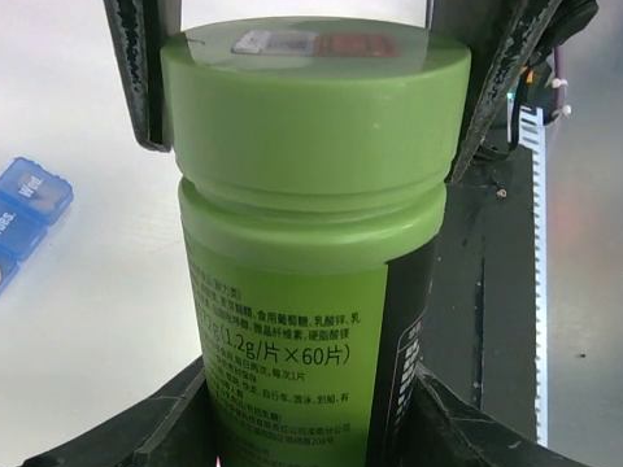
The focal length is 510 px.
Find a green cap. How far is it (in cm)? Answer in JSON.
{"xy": [288, 105], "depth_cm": 6.3}
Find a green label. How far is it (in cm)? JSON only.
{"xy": [288, 339], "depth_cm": 8.6}
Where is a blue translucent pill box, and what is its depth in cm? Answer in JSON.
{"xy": [3, 228], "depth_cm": 29.9}
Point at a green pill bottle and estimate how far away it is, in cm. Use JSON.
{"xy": [314, 125], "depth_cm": 6.4}
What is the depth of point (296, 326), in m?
0.084
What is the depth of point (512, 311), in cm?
42.4
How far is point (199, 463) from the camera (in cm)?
11.5
